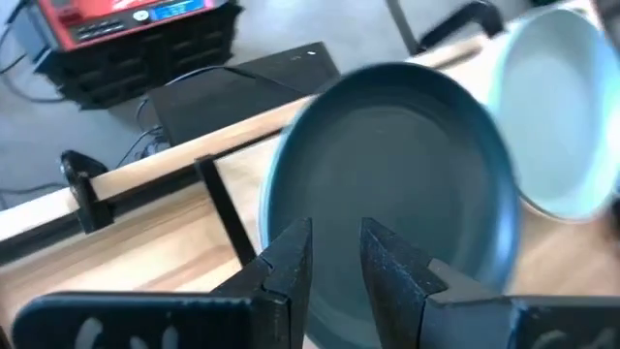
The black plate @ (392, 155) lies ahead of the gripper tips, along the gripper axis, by 0.124 m.
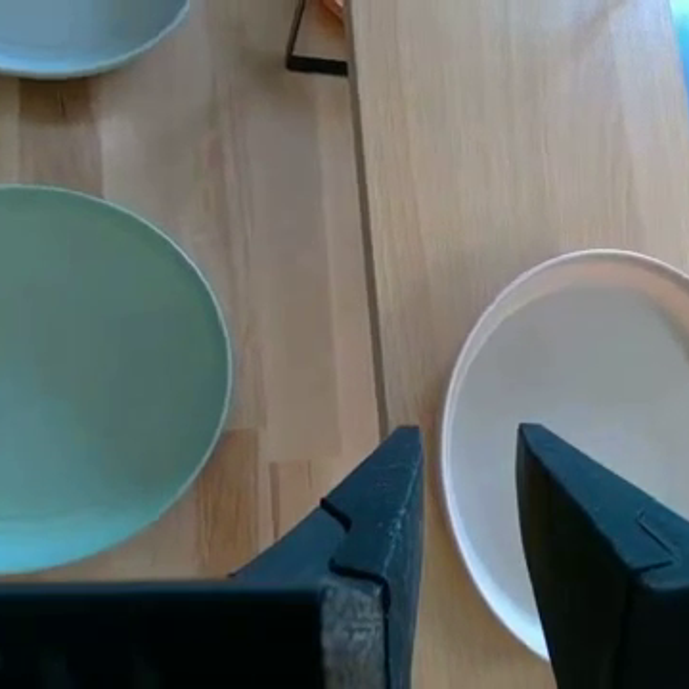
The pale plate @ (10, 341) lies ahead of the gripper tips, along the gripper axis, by 0.217 m.
